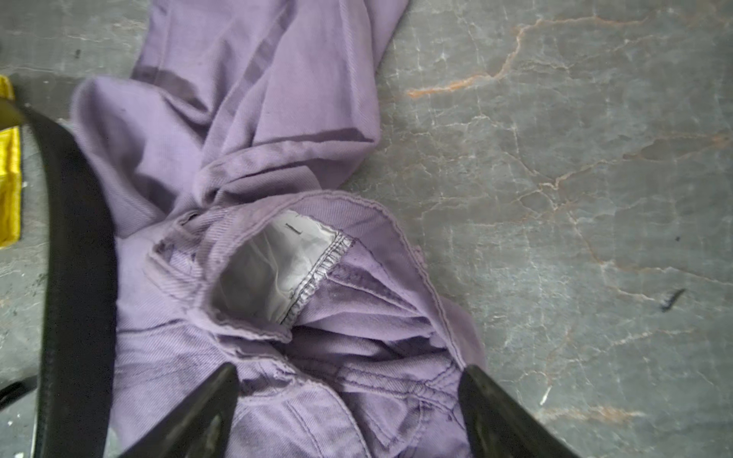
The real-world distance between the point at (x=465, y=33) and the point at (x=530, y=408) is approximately 28 centimetres.
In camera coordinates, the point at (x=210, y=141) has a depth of 19 centimetres.
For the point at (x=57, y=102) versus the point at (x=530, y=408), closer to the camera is the point at (x=530, y=408).
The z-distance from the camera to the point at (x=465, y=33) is 21 centimetres.
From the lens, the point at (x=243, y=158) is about 17 centimetres away.
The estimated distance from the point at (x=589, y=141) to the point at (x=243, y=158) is 26 centimetres.
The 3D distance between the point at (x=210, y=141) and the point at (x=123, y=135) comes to 7 centimetres.
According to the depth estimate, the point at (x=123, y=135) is 19 centimetres from the camera.
